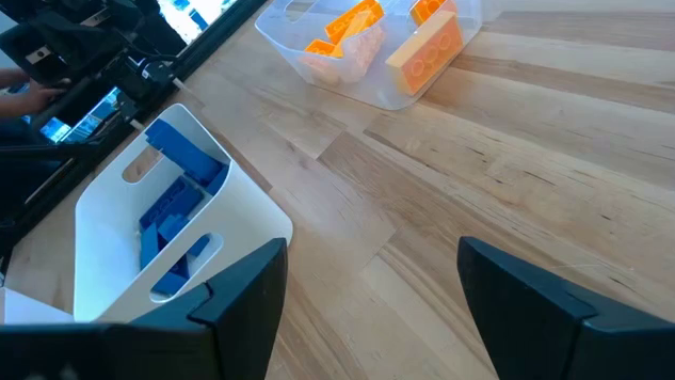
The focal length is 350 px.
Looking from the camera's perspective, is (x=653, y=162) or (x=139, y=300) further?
(x=139, y=300)

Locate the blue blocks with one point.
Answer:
(175, 209)

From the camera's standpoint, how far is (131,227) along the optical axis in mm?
365

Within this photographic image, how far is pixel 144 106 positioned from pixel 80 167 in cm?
16.3

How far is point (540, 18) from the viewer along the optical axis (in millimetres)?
274

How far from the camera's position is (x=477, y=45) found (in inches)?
11.58

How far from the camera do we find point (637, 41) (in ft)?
0.722

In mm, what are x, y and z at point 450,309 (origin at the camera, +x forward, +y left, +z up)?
(185, -61, -64)

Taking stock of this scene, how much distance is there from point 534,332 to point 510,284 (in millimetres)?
11

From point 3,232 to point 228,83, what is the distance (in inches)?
18.91

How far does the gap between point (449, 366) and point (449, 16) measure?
0.254 m

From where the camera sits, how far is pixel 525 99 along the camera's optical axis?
0.781 feet

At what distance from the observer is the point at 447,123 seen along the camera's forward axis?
26.2 centimetres

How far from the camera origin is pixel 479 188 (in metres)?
0.218

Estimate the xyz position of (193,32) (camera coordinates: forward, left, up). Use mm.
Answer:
(782, 325, 356)

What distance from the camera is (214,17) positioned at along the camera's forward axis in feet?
2.415

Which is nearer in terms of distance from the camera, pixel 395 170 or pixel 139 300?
pixel 139 300

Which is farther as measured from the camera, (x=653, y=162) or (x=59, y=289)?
(x=59, y=289)
